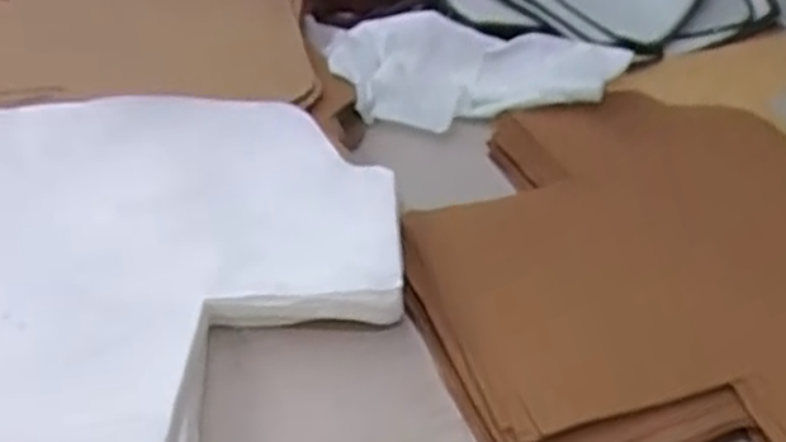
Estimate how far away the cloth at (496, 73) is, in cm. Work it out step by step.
Endpoints: (324, 50), (602, 96)
Real size ~ 23.3 cm
Size in the image = sqrt((602 - 324)**2 + (96 - 50)**2) = 282 px
Focal length ~ 930 px
Distance from the camera = focal length * real size / size in the image = 930 * 23.3 / 282 = 76.8 cm
